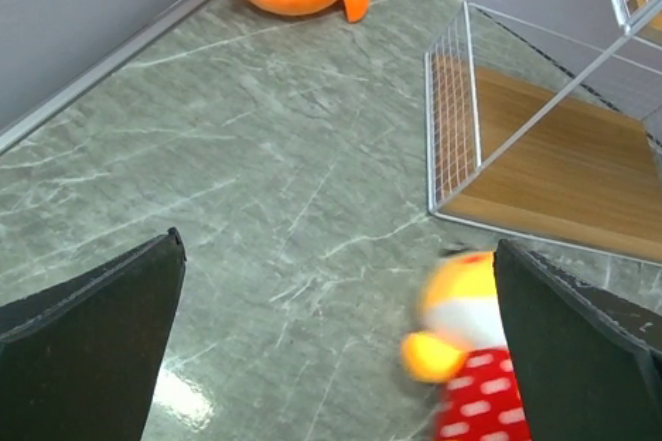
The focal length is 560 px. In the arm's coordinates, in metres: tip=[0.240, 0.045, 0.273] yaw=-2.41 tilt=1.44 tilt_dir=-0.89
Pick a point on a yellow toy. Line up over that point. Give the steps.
Yellow toy: at (461, 354)
Spot straight below the gripper: (190, 404)
Error right in the picture ≈ 0.170 m
Error up in the picture ≈ 0.038 m
Picture right, in the arm's axes = (cos(yaw), sin(yaw)) = (cos(-2.41), sin(-2.41)) = (-0.744, -0.668)
Picture up, in the arm's axes = (-sin(yaw), cos(yaw)) = (0.668, -0.744)
Move = error right × picture right + error up × picture up = 0.170 × (-0.744, -0.668) + 0.038 × (0.668, -0.744) = (-0.101, -0.142) m
Target = tip + move = (0.240, 0.045) + (-0.101, -0.142) = (0.139, -0.097) m
Distance to move = √((-0.101)² + (-0.142)²) = 0.174 m
Lined up already (within 0.02 m)? 0.174 ≥ 0.02, so no
